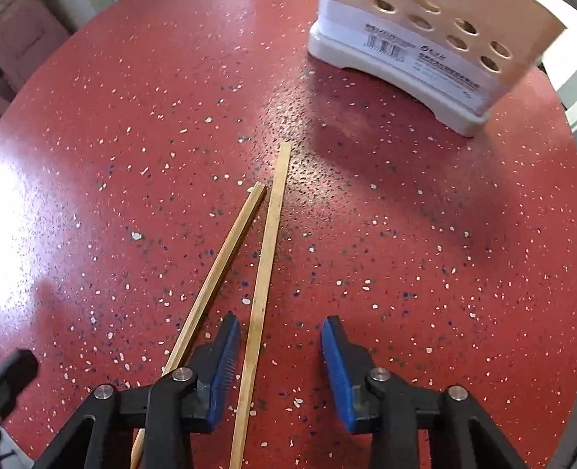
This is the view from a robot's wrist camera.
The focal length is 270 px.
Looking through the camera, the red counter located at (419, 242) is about 13.8 cm away.
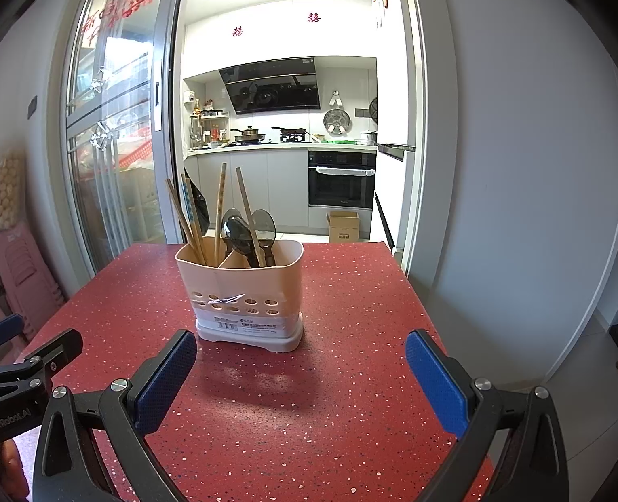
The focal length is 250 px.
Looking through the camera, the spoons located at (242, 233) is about 31.4 cm away.
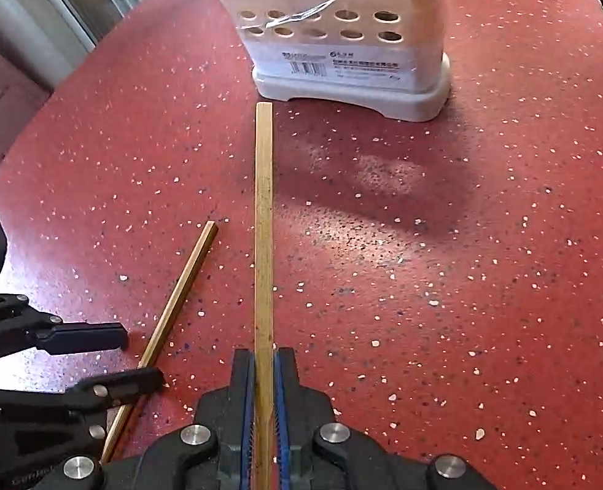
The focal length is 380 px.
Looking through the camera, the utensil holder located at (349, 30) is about 20.4 cm away.
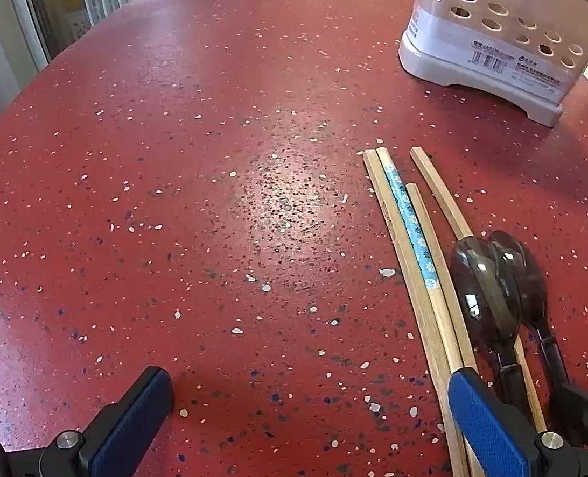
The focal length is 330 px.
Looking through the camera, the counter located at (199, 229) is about 14.5 cm away.
